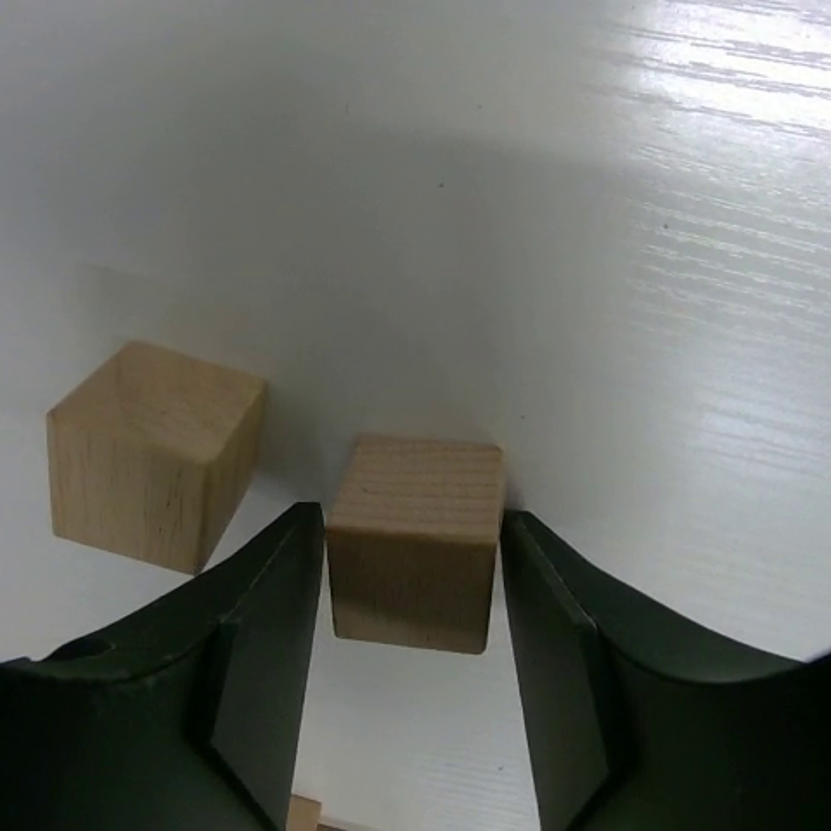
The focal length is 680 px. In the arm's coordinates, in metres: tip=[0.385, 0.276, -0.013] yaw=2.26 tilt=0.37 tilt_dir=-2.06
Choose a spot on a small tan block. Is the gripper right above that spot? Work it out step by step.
Small tan block: pixel (153, 442)
Where the gripper would land: (408, 522)
Gap right in the image ≈ -0.039 m
Gap up in the image ≈ 0.032 m
Image right, in the arm's axes = (cos(yaw), sin(yaw)) = (cos(2.26), sin(2.26)) = (-0.636, 0.772)
Image up, in the arm's axes = (-sin(yaw), cos(yaw)) = (-0.772, -0.636)
Move = gap right · image right + gap up · image up = -0.039 · (-0.636, 0.772) + 0.032 · (-0.772, -0.636) = (0.000, -0.050) m
Target = tip + move = (0.385, 0.276) + (0.000, -0.050) = (0.385, 0.226) m
Length of the move = √(0.000² + (-0.050)²) = 0.050 m
Lined up (within 0.02 m)? 0.050 ≥ 0.02, so no
